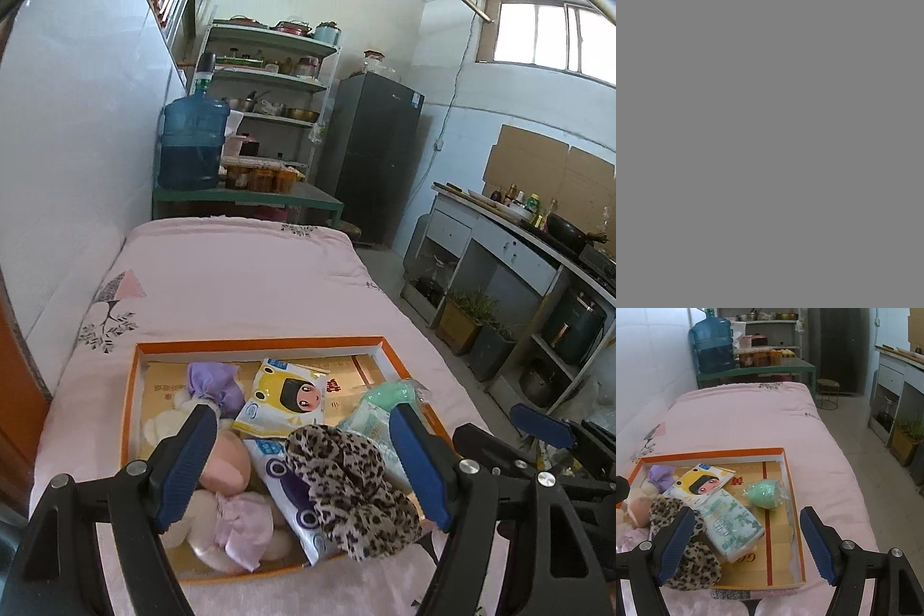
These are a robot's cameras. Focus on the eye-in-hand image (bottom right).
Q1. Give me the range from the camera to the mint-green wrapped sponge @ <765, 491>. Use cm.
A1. 22.7 cm.

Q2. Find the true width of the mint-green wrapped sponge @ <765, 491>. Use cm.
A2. 5.4 cm wide.

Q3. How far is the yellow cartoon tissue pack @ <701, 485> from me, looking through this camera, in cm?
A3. It's 27.6 cm away.

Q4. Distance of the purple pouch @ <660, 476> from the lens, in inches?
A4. It's 10.7 in away.

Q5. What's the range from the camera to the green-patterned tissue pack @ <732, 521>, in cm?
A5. About 18.8 cm from the camera.

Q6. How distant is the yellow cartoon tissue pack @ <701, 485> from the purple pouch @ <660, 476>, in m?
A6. About 0.073 m, straight-line.

